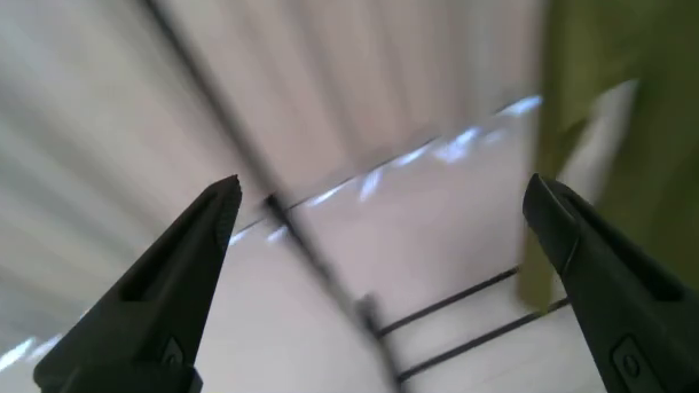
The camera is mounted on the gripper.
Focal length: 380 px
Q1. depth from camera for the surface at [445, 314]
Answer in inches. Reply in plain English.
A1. In camera coordinates, the surface at [445, 314] has a depth of 43.1 inches.

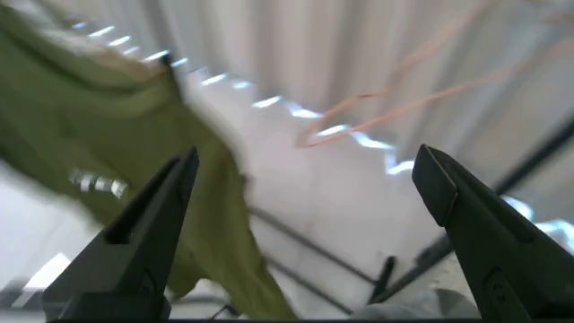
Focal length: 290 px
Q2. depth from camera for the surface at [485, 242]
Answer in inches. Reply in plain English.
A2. In camera coordinates, the surface at [485, 242] has a depth of 5.0 inches.

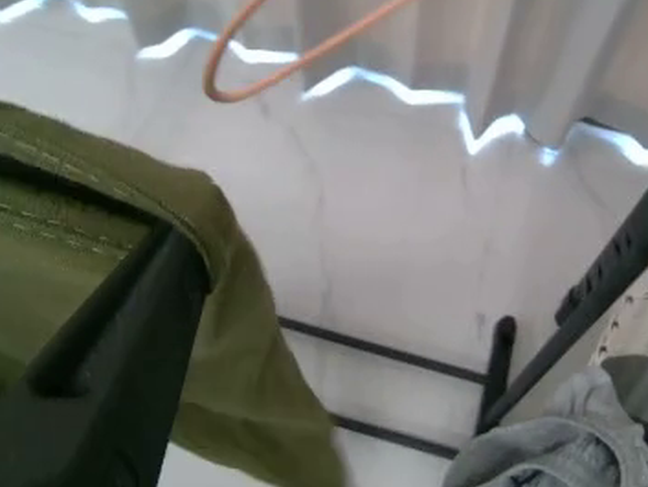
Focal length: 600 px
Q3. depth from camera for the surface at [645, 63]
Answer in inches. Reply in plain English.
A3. In camera coordinates, the surface at [645, 63] has a depth of 41.5 inches.

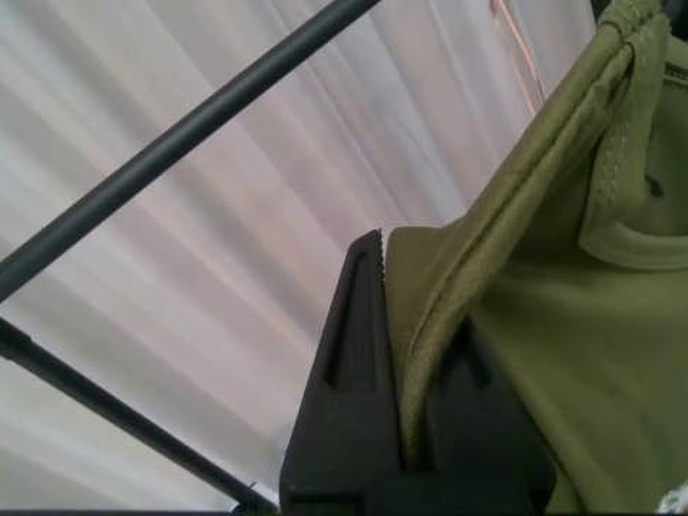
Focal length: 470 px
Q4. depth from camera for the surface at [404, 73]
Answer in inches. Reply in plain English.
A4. In camera coordinates, the surface at [404, 73] has a depth of 46.3 inches.

